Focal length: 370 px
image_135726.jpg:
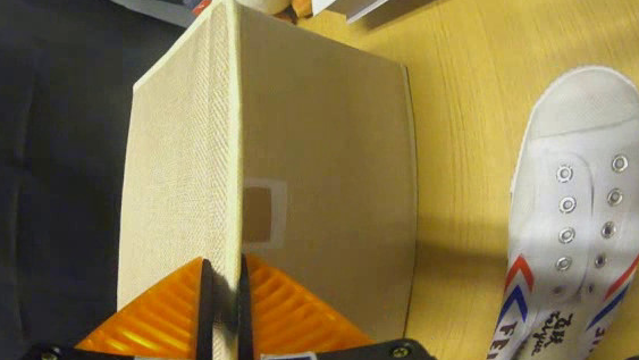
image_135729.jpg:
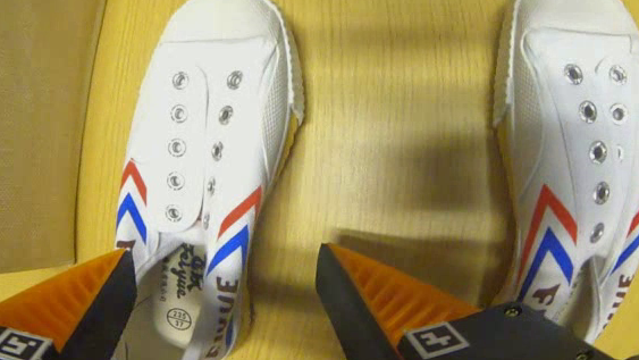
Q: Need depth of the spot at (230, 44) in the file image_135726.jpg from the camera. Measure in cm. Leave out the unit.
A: 16.0
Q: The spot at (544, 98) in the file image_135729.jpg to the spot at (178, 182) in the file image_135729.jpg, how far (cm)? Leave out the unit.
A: 17.1
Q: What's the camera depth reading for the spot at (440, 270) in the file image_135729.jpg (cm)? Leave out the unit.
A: 19.3
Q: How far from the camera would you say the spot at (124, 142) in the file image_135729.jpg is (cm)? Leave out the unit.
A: 23.2
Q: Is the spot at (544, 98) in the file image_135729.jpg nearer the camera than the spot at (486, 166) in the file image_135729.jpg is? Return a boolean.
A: True
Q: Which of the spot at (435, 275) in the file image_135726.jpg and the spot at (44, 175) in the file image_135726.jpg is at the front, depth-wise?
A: spot at (435, 275) in the file image_135726.jpg
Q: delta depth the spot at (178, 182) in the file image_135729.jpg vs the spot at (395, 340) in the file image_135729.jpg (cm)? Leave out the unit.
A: 7.8
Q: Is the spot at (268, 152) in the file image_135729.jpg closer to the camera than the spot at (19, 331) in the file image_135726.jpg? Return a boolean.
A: True
